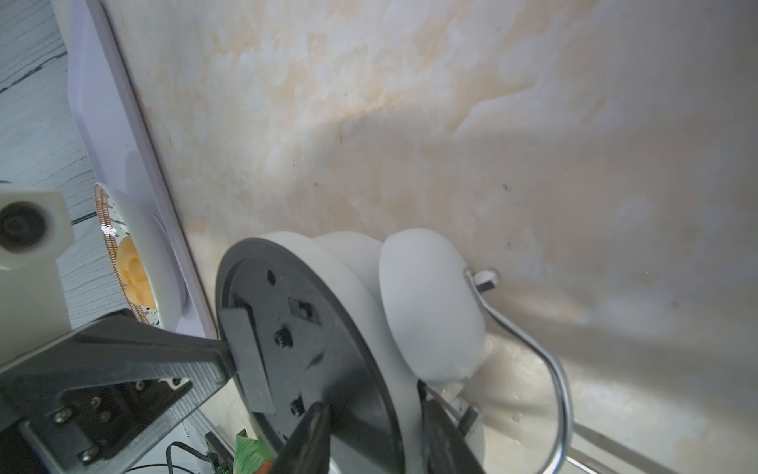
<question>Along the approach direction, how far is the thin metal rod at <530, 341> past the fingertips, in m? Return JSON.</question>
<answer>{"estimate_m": 0.013}</answer>
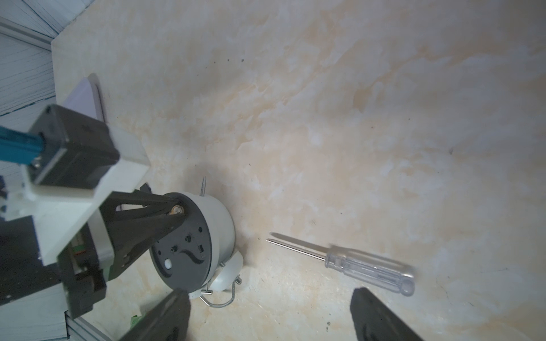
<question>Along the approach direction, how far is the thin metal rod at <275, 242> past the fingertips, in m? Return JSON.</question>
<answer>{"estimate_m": 0.109}</answer>
